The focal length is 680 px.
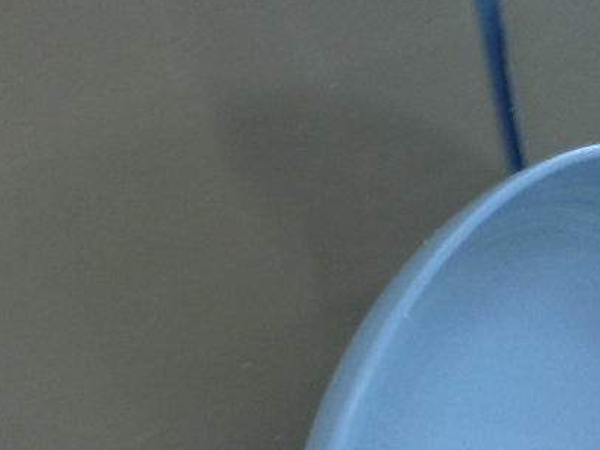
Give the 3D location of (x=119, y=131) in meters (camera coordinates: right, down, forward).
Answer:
(-0.063, -0.033, 0.237)

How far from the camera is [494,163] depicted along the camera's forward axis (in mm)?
330

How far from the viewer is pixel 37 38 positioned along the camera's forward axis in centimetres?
22.2

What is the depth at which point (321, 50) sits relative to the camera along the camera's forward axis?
276 millimetres

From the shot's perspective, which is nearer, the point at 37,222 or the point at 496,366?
the point at 496,366

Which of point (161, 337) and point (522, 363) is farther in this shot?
point (161, 337)

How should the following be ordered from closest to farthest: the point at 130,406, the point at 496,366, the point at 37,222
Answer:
the point at 496,366 → the point at 37,222 → the point at 130,406

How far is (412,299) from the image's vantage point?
0.168m

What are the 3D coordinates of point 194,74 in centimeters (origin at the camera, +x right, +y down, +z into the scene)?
(-3.9, -5.5, 24.9)

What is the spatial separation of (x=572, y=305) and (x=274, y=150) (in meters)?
0.119

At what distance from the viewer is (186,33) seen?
0.810 ft

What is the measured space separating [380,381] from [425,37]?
177mm

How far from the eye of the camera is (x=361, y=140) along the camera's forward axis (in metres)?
0.289

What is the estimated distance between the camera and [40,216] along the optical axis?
0.226m

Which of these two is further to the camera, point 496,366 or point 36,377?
point 36,377

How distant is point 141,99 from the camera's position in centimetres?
24.0

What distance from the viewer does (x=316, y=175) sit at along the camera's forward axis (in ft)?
0.916

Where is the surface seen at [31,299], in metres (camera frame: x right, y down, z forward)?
(-0.092, 0.025, 0.227)

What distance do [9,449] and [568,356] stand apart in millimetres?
186

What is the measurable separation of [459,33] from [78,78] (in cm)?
17.1

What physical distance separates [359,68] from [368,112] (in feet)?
0.060

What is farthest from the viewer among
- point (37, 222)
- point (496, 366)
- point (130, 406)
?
point (130, 406)
